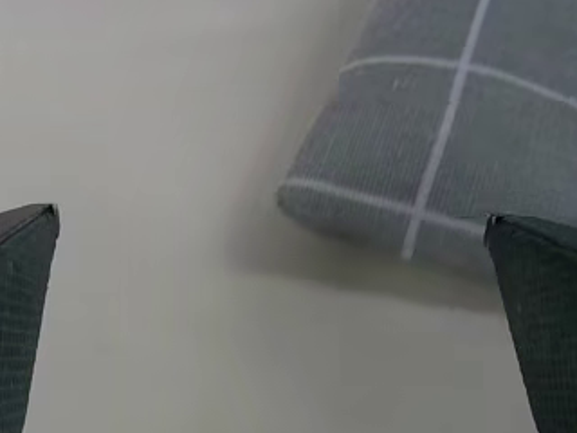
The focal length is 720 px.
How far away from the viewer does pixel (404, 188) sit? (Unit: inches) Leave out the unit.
5.7
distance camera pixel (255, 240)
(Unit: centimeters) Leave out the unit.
16.3
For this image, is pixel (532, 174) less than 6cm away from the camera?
no
